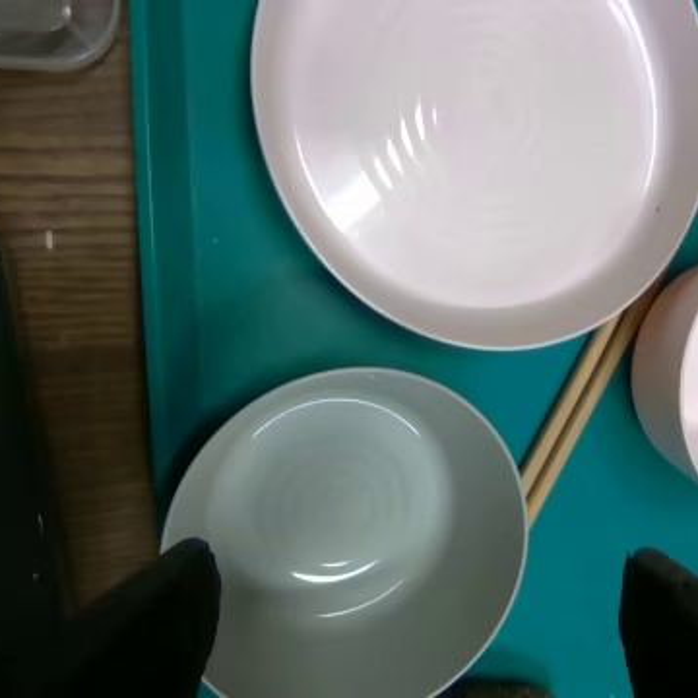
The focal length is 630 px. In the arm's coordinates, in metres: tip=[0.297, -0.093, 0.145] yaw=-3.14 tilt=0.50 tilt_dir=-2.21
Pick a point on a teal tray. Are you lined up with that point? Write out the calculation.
Teal tray: pixel (254, 320)
Where the gripper would land: (297, 418)
Gap right in the picture ≈ -0.015 m
Gap up in the picture ≈ 0.036 m
Picture right, in the arm's axes = (cos(yaw), sin(yaw)) = (cos(-3.14), sin(-3.14)) = (-1.000, -0.002)
Picture up, in the arm's axes = (-sin(yaw), cos(yaw)) = (0.002, -1.000)
Move = gap right × picture right + gap up × picture up = -0.015 × (-1.000, -0.002) + 0.036 × (0.002, -1.000) = (0.015, -0.036) m
New position = tip + move = (0.297, -0.093) + (0.015, -0.036) = (0.312, -0.129) m
Distance to move = √(0.015² + (-0.036)²) = 0.039 m
Lined up (within 0.02 m)? 0.039 ≥ 0.02, so no
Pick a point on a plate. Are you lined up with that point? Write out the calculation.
Plate: pixel (487, 126)
Where the gripper would land: (297, 418)
Gap right in the picture ≈ 0.073 m
Gap up in the picture ≈ 0.113 m
Picture right, in the arm's axes = (cos(yaw), sin(yaw)) = (cos(-3.14), sin(-3.14)) = (-1.000, -0.002)
Picture up, in the arm's axes = (-sin(yaw), cos(yaw)) = (0.002, -1.000)
Move = gap right × picture right + gap up × picture up = 0.073 × (-1.000, -0.002) + 0.113 × (0.002, -1.000) = (-0.073, -0.113) m
New position = tip + move = (0.297, -0.093) + (-0.073, -0.113) = (0.224, -0.206) m
Distance to move = √((-0.073)² + (-0.113)²) = 0.135 m
Lined up (within 0.02 m)? 0.135 ≥ 0.02, so no
